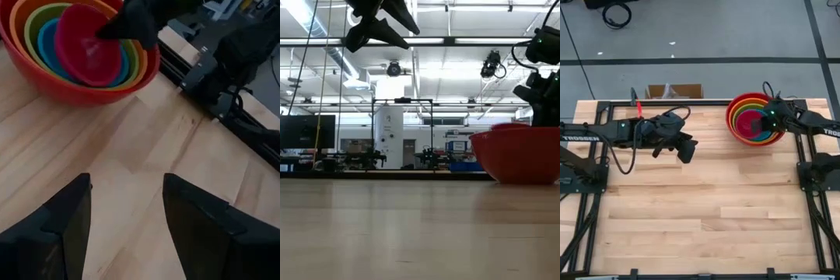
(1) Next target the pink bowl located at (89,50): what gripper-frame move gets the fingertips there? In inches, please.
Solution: Left by 1.6 inches; up by 2.2 inches; forward by 12.9 inches
